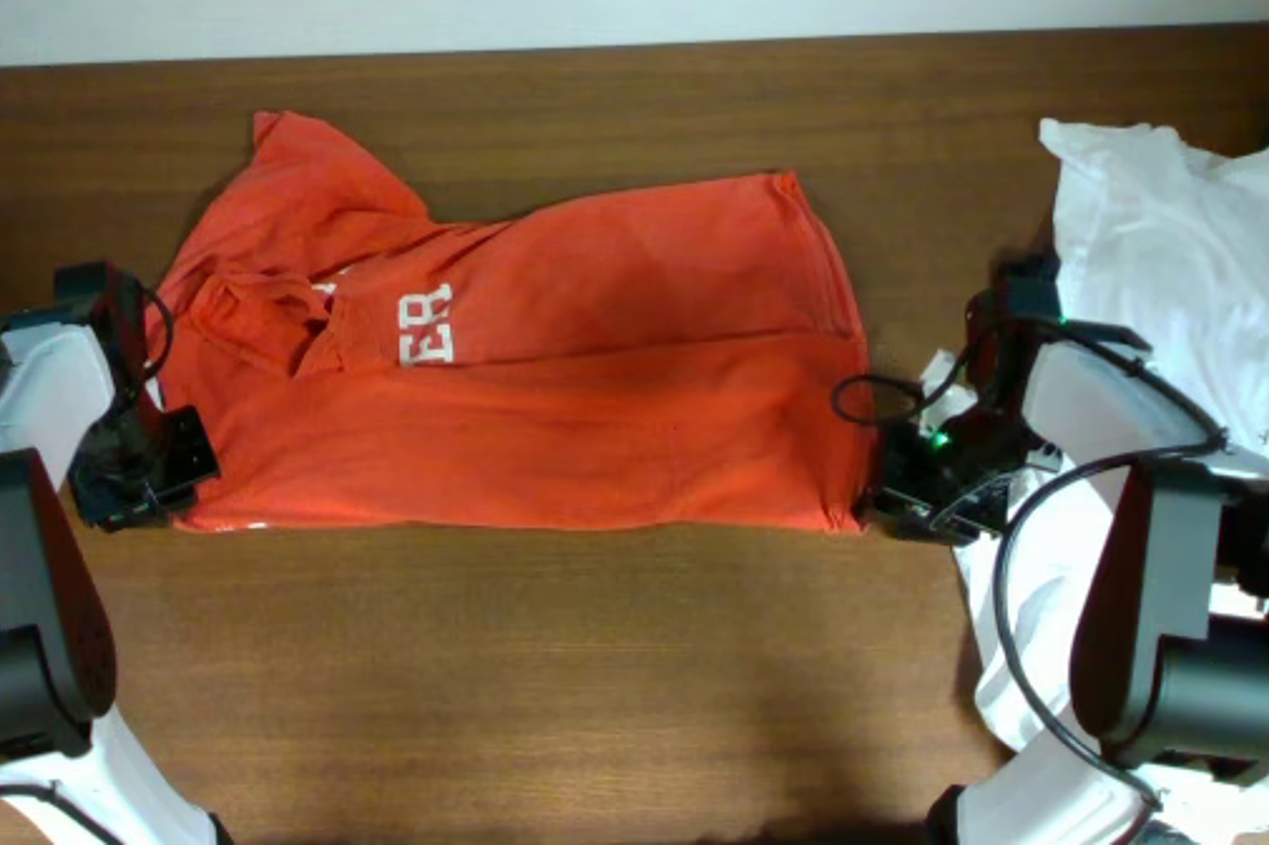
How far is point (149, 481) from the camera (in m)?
0.812
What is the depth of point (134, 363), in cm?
71.6
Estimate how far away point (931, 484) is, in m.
0.823
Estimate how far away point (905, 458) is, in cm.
84.0
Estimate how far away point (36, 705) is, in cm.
49.0
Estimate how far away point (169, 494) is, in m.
0.830
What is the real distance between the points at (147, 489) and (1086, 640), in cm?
60.6
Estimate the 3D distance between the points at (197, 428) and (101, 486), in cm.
7.9
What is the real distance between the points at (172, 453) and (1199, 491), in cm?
63.8
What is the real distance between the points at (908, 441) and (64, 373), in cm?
57.9
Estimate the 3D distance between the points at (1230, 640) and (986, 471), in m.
0.314
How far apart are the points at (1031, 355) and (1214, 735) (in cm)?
25.9
